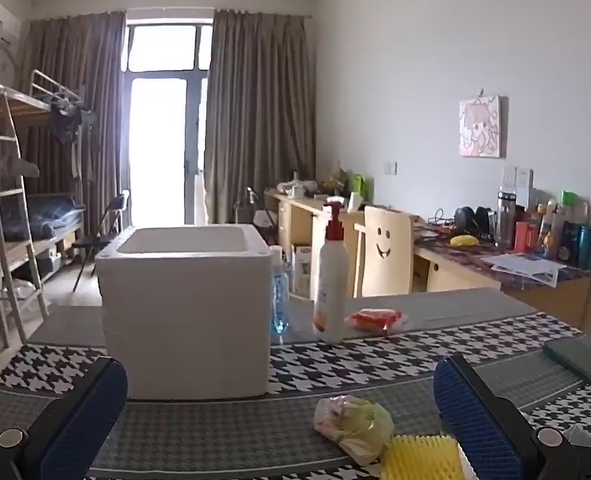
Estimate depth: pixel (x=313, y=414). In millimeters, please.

About 348 millimeters.

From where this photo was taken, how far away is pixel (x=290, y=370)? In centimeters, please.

About 43.7 centimeters.

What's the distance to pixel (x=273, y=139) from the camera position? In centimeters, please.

About 387.2 centimeters.

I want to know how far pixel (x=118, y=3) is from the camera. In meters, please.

About 3.102 meters.

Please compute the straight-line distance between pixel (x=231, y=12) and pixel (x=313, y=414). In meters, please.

About 4.185 meters.

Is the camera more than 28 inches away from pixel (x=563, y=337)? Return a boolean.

False

